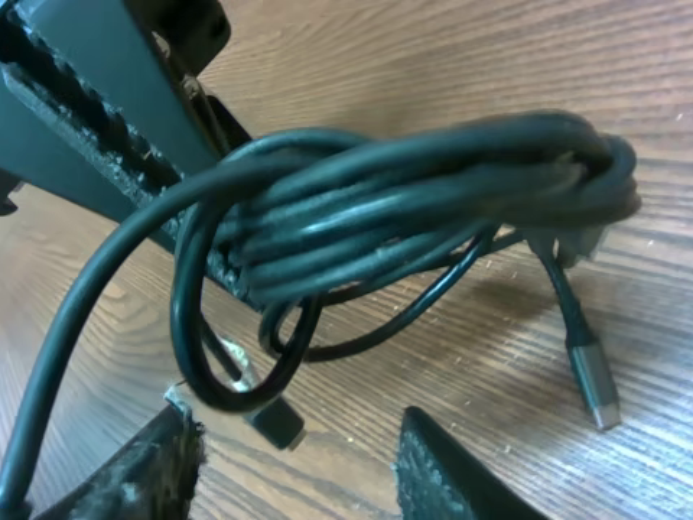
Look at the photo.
Prompt: Can you tell how far the surface at (465, 302) is from the camera?
[a] 9.9 cm
[b] 21.1 cm
[c] 44.9 cm
Response: b

Prompt: Can you tell how far the surface at (87, 127) is from the camera?
[a] 6.1 cm
[b] 14.0 cm
[c] 9.2 cm
[d] 4.0 cm
Response: c

Prompt: Can you tell how far the surface at (393, 233) is from the camera?
[a] 19.6 cm
[b] 8.8 cm
[c] 29.1 cm
[d] 13.2 cm
Response: b

